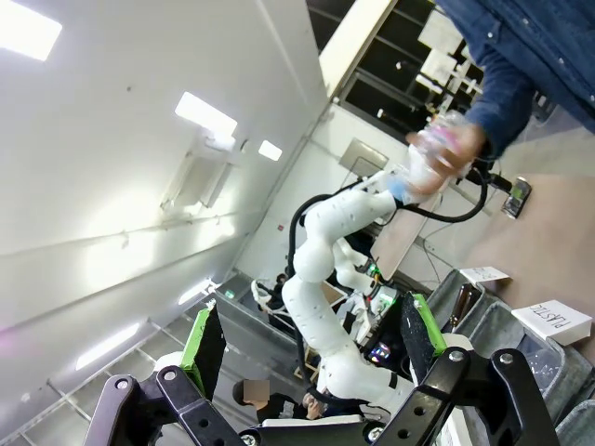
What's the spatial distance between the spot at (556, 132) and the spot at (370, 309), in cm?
215.2
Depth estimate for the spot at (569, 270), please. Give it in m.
0.506
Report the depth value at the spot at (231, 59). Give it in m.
2.493
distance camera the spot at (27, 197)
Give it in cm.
136.3
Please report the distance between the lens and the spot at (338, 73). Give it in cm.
543.8
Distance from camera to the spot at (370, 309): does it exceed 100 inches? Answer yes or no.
no
